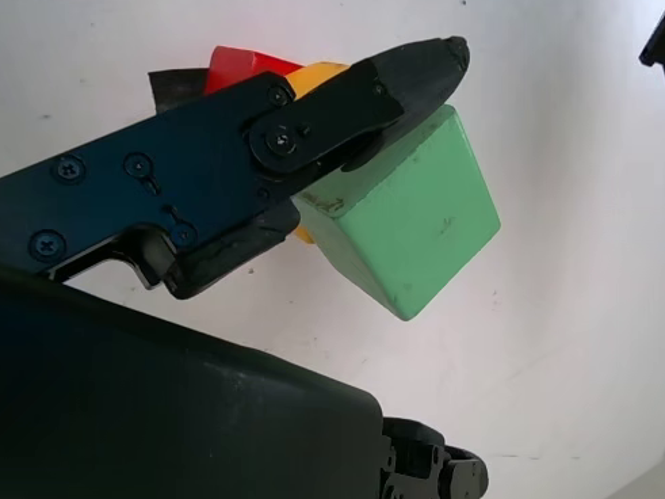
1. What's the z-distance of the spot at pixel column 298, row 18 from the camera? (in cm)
Approx. 25.9 cm.
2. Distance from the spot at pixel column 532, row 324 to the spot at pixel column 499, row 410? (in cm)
Approx. 9.1 cm.
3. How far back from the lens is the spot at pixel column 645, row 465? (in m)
Approx. 0.775 m.
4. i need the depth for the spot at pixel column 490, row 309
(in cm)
Approx. 42.9 cm.
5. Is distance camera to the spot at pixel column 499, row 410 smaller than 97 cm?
Yes.
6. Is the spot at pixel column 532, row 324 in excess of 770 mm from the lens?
No.
